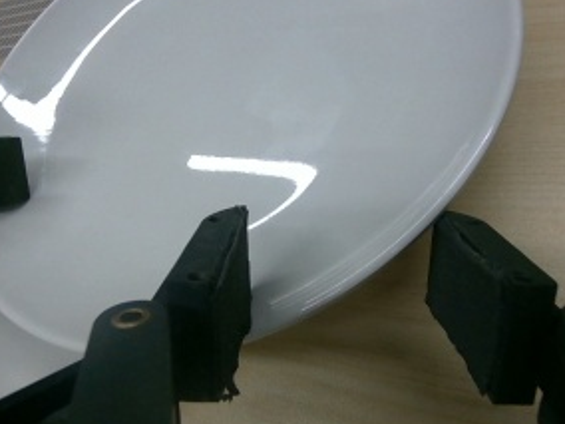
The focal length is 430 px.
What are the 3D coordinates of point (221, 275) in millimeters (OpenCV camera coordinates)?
(-10, 11, 72)

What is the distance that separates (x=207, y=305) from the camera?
68mm

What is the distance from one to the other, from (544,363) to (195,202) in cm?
11.1

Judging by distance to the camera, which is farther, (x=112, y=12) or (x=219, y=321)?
(x=112, y=12)

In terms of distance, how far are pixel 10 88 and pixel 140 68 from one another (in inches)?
2.13

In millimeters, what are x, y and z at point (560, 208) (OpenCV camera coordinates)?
(84, -1, 126)

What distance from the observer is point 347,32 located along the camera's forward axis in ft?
0.475

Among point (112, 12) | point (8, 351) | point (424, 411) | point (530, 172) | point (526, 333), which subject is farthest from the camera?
point (112, 12)

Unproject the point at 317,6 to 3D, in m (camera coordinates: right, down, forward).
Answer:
(0.013, -0.076, 0.160)

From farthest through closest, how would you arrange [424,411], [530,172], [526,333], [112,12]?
[112,12] > [530,172] > [424,411] > [526,333]

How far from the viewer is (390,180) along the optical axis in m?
0.103

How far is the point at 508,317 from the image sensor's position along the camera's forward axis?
0.212 ft

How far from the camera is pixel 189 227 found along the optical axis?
139mm

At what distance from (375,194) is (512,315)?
0.046 m

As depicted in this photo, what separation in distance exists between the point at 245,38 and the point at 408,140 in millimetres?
97

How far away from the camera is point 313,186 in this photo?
125 millimetres

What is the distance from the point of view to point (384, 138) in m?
0.113

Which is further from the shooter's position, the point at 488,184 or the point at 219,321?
the point at 488,184

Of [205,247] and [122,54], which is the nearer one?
[205,247]

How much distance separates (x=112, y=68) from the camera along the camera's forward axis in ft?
0.631

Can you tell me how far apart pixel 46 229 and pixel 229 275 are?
0.347 feet

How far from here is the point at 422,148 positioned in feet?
0.327

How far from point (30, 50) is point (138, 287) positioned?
0.135 metres
